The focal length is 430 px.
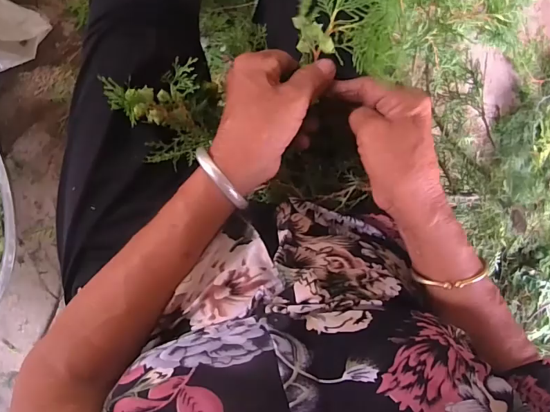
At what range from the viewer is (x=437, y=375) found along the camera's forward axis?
0.732 feet

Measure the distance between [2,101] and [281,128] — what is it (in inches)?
24.97

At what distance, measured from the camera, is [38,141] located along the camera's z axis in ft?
2.174

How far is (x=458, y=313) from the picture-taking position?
31.1 centimetres

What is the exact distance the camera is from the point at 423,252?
0.315 meters

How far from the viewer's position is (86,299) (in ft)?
0.861

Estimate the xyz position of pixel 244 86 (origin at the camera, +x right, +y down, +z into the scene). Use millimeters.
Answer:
(-22, -85, 296)

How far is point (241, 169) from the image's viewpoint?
11.48 inches

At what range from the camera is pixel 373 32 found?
274 mm

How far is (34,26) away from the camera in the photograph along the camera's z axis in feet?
2.039

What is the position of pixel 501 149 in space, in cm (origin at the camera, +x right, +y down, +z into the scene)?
(46.4, -9.4, 77.9)

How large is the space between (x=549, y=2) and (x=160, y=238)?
99.7 centimetres

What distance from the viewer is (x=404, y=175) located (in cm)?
29.1

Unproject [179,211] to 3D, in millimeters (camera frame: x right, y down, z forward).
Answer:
(-64, 5, 283)

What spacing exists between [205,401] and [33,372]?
5.03 inches
